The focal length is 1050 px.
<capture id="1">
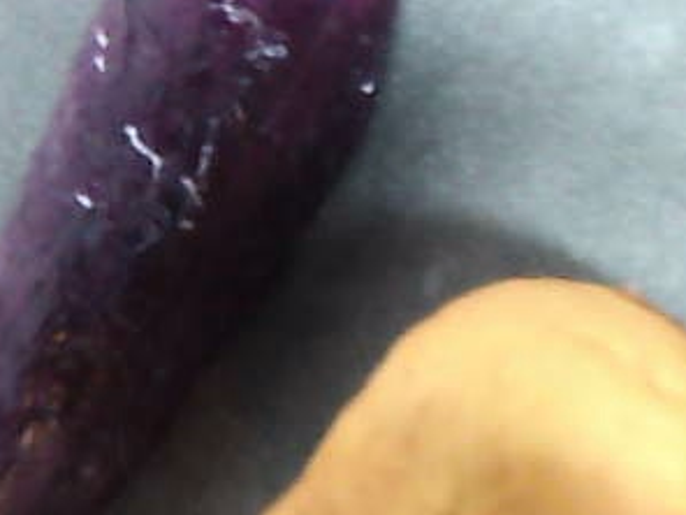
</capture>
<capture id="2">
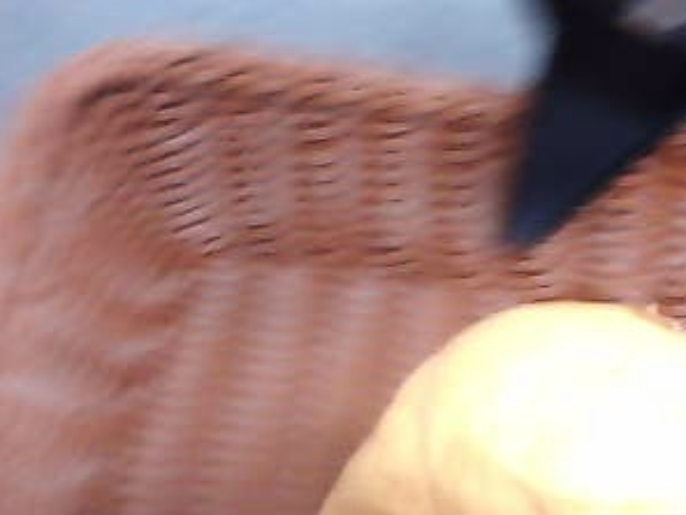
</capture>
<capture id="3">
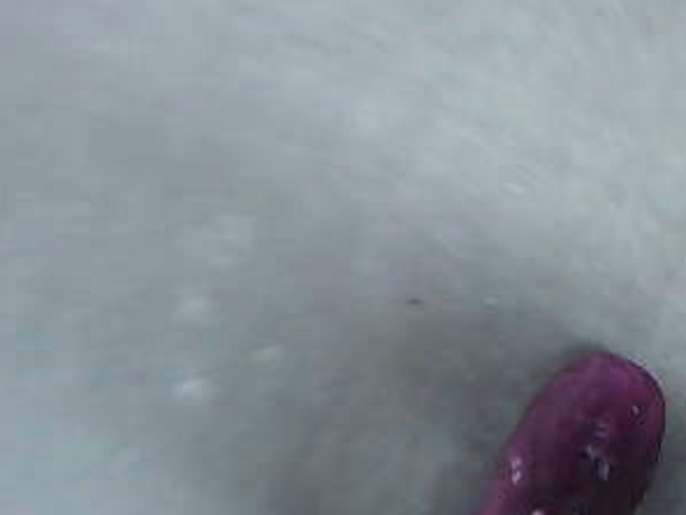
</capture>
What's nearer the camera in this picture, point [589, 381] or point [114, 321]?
point [589, 381]
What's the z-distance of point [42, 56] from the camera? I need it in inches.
19.9
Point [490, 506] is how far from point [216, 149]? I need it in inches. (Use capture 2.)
10.1
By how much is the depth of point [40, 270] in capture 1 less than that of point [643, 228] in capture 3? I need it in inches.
6.1
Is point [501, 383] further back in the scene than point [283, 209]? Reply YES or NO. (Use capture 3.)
NO
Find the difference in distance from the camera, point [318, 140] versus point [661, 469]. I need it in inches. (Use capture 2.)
9.1
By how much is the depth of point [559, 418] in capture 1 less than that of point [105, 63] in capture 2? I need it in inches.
8.8
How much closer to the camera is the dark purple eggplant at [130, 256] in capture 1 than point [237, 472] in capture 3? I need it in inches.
8.1
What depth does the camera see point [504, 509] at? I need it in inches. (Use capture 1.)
4.3
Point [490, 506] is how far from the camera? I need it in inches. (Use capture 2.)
4.2
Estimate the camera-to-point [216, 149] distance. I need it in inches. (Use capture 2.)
13.8
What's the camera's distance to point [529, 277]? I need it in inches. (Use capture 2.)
14.1
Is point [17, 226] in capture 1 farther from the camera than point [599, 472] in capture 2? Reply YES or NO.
YES
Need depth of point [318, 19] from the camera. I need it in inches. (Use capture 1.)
6.9
